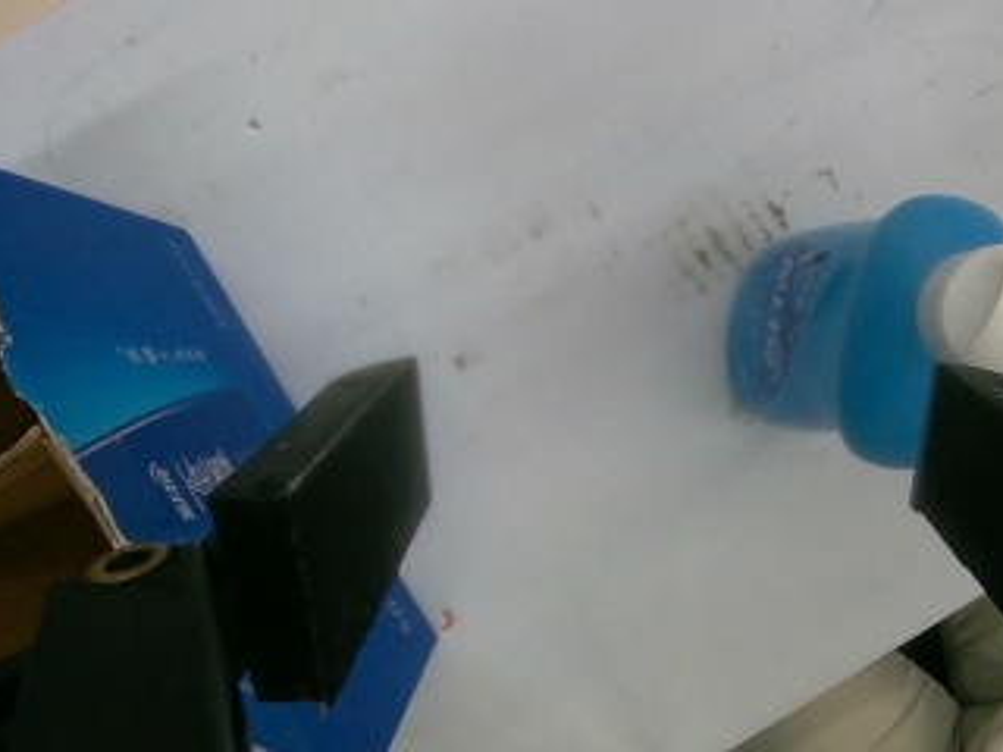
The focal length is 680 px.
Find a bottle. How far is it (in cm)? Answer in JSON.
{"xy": [907, 289], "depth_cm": 18.7}
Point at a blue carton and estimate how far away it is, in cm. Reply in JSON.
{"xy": [133, 358], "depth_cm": 23.5}
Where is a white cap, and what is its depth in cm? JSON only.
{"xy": [988, 302], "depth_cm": 16.4}
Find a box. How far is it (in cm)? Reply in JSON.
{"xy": [114, 399], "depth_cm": 21.5}
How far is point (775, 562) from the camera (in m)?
0.366
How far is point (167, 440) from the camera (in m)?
0.230
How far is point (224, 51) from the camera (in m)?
0.332
